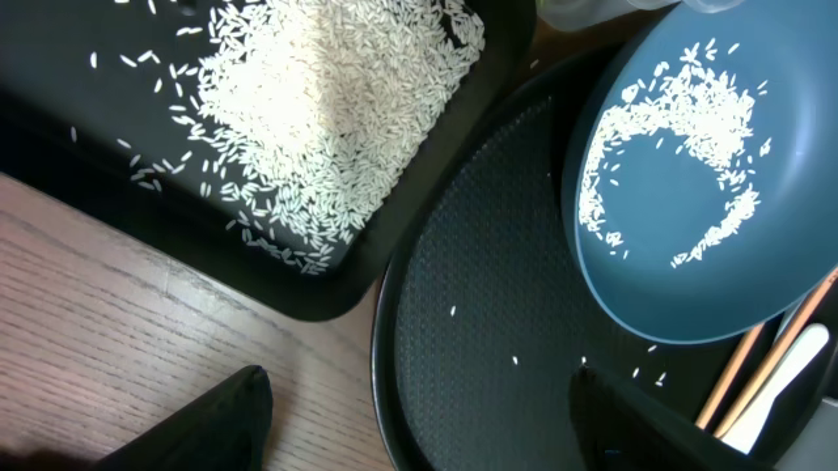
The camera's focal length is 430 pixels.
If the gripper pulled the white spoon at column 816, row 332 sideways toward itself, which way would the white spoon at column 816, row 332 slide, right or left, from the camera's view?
left

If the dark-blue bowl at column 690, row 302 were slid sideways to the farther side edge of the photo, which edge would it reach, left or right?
left

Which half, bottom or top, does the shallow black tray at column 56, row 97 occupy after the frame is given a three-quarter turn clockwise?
bottom

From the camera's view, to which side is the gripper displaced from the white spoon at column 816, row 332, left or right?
left

